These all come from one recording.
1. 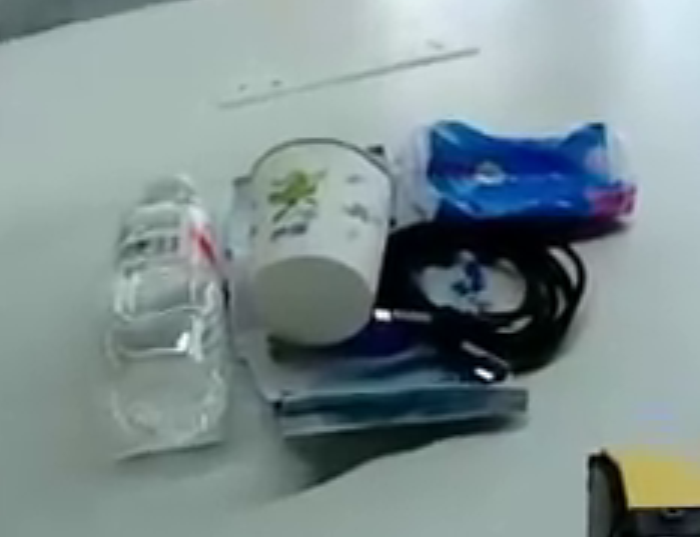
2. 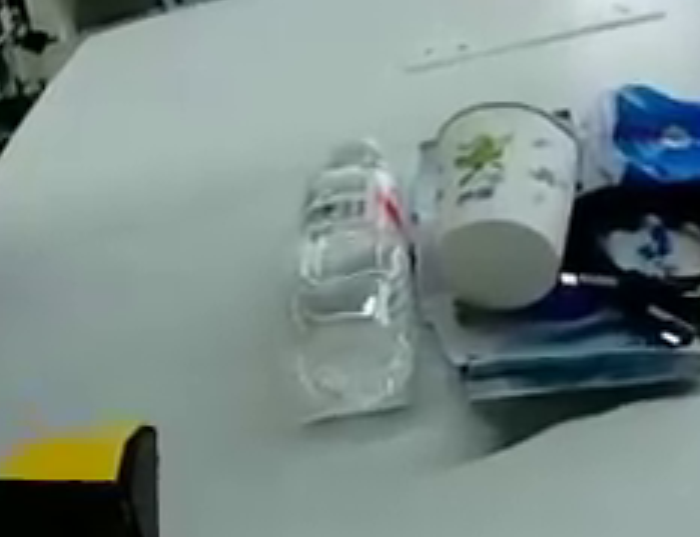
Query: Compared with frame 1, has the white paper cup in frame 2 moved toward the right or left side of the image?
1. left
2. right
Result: 2.
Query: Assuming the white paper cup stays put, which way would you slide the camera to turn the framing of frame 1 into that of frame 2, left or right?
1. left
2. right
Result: 1.
